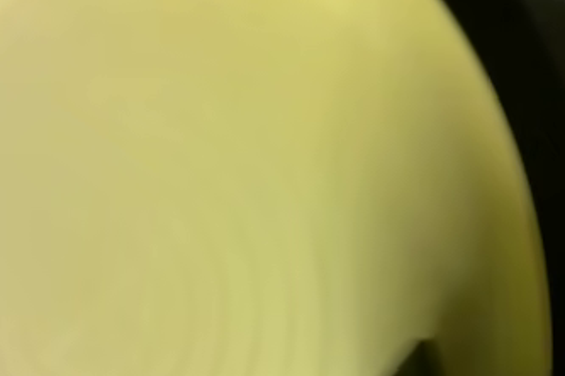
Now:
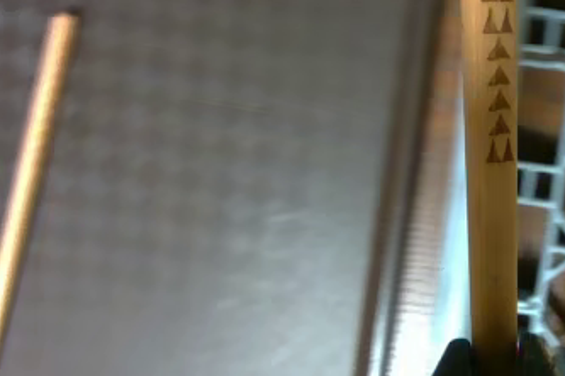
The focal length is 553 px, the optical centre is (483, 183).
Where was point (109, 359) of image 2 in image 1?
out of view
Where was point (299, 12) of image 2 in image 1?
out of view
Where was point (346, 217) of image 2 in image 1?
out of view
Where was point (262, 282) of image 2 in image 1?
out of view
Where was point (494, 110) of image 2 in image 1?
moved
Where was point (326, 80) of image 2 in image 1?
out of view
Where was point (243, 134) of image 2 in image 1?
out of view
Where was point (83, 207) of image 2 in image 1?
out of view
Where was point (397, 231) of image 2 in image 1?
out of view
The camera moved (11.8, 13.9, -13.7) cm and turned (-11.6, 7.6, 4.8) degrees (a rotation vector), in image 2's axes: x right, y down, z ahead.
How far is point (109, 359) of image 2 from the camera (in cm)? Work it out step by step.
In image 1: out of view, so can't triangulate
Depth ≈ 27.6 cm
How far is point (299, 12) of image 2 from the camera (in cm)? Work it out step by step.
In image 1: out of view, so can't triangulate
Depth ≈ 25.1 cm
